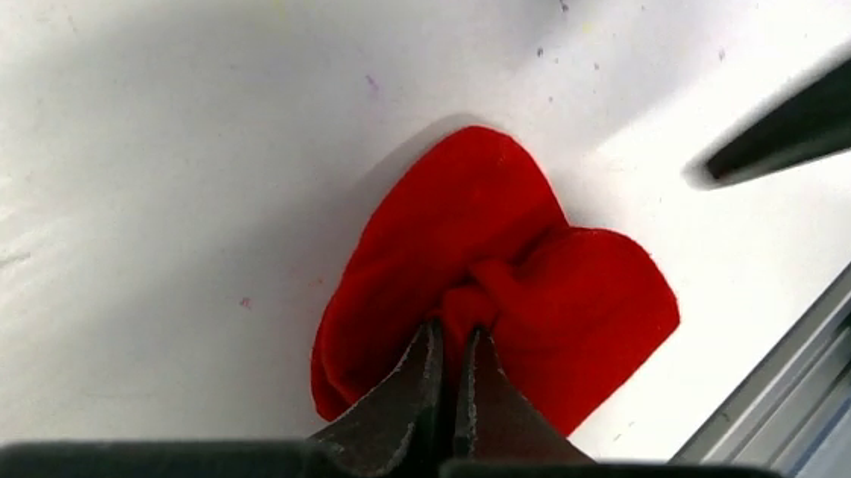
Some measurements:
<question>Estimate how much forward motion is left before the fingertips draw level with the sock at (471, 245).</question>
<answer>2.1 centimetres</answer>
